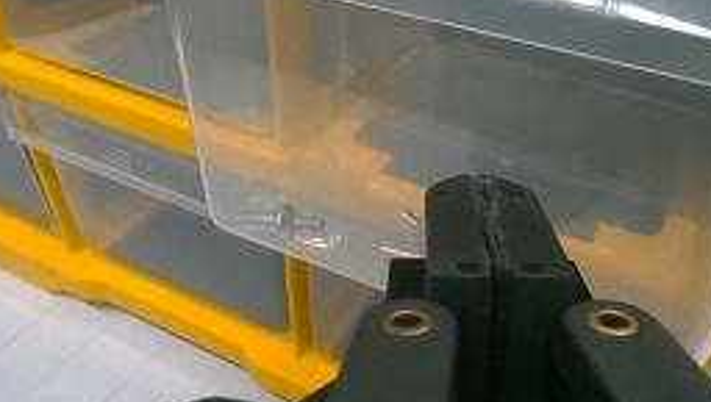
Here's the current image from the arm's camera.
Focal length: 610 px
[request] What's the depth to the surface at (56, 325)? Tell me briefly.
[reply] The distance from the camera to the surface at (56, 325) is 11.2 inches.
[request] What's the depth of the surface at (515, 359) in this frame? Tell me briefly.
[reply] The depth of the surface at (515, 359) is 3.2 inches.
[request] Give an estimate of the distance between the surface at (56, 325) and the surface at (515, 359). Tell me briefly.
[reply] Measured in 3D, the distance from the surface at (56, 325) to the surface at (515, 359) is 10.2 inches.
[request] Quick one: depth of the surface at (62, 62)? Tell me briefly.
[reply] The surface at (62, 62) has a depth from the camera of 8.3 inches.
